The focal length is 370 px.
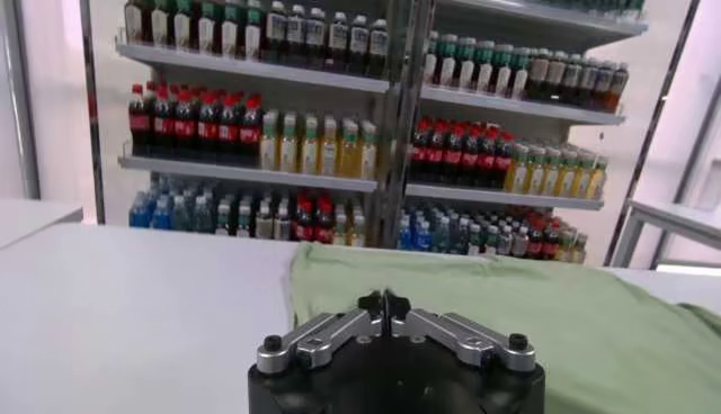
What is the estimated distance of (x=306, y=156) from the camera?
134.4 centimetres

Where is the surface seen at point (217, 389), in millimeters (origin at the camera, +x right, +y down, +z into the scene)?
(-112, 139, 289)

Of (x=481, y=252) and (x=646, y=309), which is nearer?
(x=646, y=309)

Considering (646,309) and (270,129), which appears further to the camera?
(270,129)

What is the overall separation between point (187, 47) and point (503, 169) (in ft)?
4.02

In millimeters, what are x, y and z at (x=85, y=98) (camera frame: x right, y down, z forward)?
(-1335, -555, 1782)

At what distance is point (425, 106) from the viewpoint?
1.62 metres

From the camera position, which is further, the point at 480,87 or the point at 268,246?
the point at 480,87

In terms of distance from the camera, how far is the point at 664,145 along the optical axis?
7.274 feet

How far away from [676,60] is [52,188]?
2.81 meters

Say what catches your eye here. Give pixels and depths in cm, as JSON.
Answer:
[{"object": "shirt", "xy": [528, 325], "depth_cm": 44.0}]

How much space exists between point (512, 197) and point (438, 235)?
12.82 inches

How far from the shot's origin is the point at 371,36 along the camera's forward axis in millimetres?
1301

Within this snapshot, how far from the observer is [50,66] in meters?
1.74

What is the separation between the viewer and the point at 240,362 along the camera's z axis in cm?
32.0

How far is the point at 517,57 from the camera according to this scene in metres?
1.39

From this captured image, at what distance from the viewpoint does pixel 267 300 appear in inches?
16.40

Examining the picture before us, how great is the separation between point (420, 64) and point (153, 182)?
1.13 m
